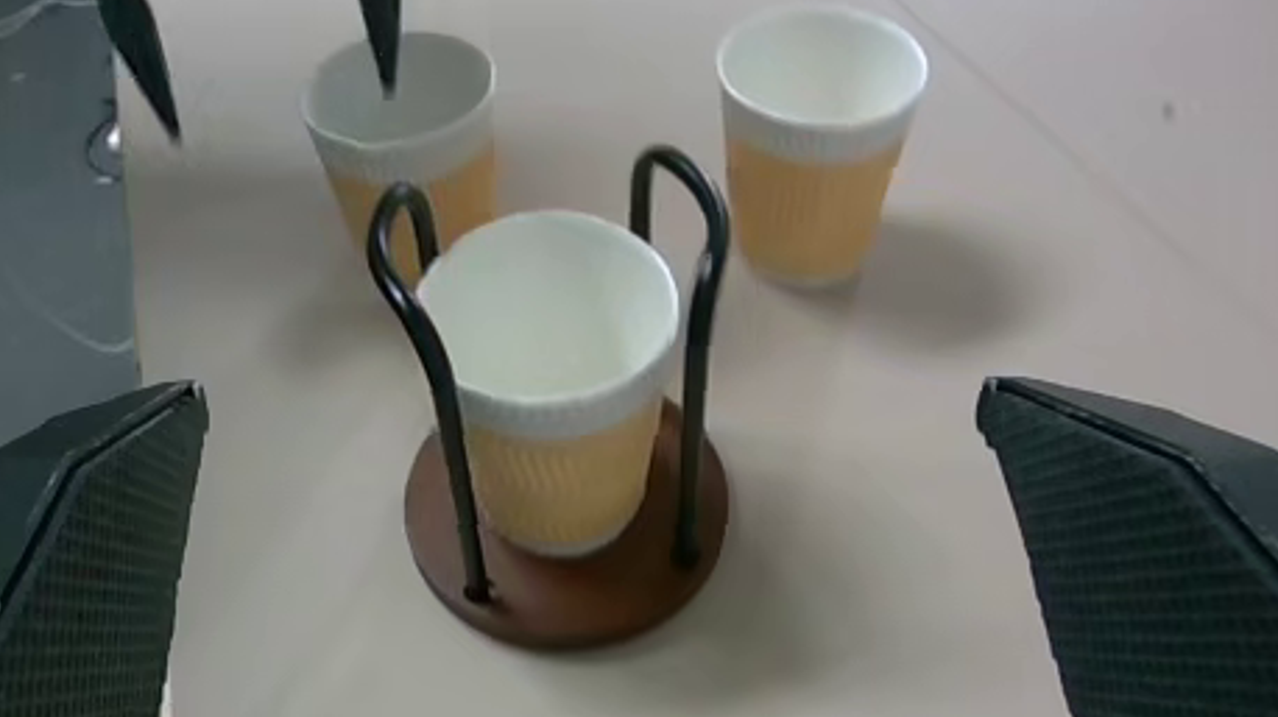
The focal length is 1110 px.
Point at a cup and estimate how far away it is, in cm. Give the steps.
Location: (821, 85)
Opposite edges: (754, 269), (842, 10)
Size in pixels = sqrt((842 - 754)^2 + (269 - 10)^2) = 274 px
Real size ≈ 10.0 cm
Distance from the camera = focal length * real size / size in pixels = 1110 * 10.0 / 274 = 40.5 cm
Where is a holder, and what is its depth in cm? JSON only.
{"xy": [606, 595], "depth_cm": 32.6}
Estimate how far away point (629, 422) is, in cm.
29.0
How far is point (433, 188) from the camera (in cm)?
39.5
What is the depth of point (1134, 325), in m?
0.39
